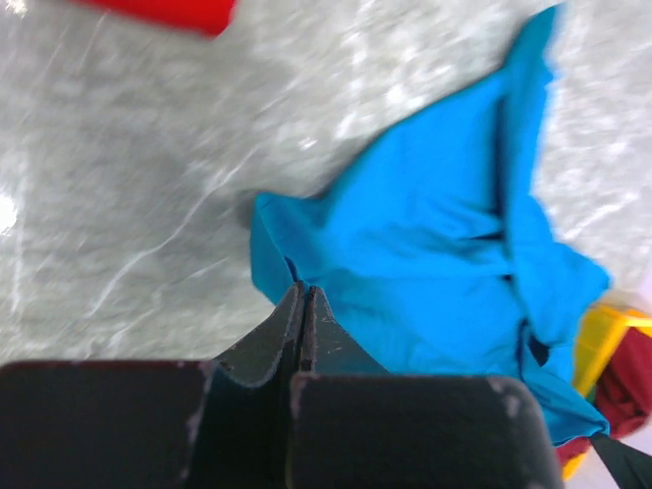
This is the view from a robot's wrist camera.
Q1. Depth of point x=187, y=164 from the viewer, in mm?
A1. ~216 mm

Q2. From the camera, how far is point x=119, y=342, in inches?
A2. ~9.3 in

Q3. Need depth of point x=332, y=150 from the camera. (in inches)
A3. ~10.3 in

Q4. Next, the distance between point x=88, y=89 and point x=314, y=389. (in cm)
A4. ~19.9 cm

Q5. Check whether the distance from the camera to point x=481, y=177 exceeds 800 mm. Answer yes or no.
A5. no

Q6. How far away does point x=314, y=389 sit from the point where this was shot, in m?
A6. ~0.032 m

